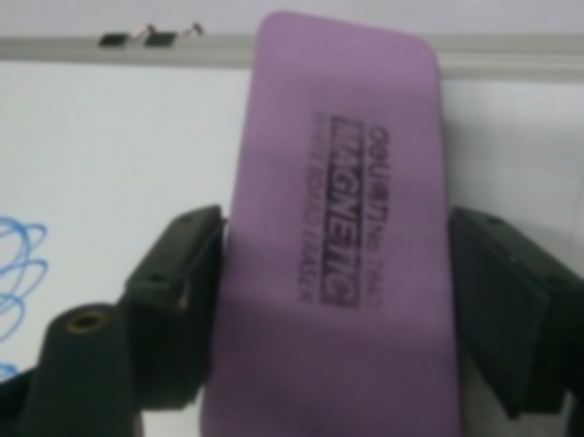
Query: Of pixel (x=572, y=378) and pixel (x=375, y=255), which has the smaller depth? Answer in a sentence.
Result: Comparing pixel (x=572, y=378) with pixel (x=375, y=255), the nearer to the camera is pixel (x=572, y=378).
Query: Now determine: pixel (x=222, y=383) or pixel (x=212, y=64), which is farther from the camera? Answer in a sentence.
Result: Of pixel (x=222, y=383) and pixel (x=212, y=64), the one farther from the camera is pixel (x=212, y=64).
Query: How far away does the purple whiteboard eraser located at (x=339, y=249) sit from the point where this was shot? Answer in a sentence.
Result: In this image, the depth of the purple whiteboard eraser located at (x=339, y=249) is roughly 3.6 inches.
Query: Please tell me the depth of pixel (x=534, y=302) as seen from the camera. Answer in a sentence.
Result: From the viewpoint of this photo, pixel (x=534, y=302) is 2.7 inches away.
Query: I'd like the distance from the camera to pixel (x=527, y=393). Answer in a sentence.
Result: The camera is separated from pixel (x=527, y=393) by 2.8 inches.
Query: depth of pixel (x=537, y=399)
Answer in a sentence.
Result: In this image, the depth of pixel (x=537, y=399) is roughly 2.8 inches.
